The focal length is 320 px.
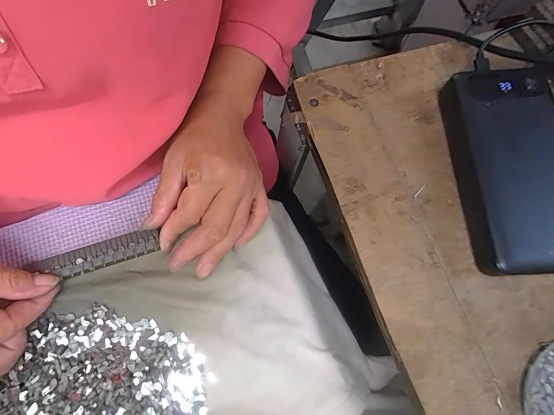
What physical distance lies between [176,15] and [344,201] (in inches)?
6.46

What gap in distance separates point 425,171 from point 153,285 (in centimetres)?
22.9

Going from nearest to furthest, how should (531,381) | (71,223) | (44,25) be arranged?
(44,25) → (531,381) → (71,223)

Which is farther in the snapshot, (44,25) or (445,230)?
(445,230)

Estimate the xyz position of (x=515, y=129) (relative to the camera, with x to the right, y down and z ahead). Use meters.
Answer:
(0.170, -0.056, 0.245)

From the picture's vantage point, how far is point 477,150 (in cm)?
24.1

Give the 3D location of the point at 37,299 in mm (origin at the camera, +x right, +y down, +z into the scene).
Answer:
(-167, 64, 214)

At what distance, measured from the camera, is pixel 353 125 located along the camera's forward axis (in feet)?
0.88

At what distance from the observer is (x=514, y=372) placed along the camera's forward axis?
0.740ft

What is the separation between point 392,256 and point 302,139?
0.12 metres

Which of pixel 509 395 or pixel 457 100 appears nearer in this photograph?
pixel 509 395

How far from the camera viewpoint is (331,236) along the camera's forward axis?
41.1 centimetres

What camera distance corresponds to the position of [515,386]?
22.3cm

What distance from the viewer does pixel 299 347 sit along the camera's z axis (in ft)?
0.81

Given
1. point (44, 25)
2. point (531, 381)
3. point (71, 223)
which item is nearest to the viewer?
point (44, 25)

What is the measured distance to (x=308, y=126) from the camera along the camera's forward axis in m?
0.27

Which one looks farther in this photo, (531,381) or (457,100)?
(457,100)

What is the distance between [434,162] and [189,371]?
9.70 inches

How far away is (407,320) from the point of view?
0.23m

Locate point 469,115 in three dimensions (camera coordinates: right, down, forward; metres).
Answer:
(0.141, -0.068, 0.249)

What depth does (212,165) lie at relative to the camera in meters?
0.22

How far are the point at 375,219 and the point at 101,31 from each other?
208mm

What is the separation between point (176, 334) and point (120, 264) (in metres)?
0.07
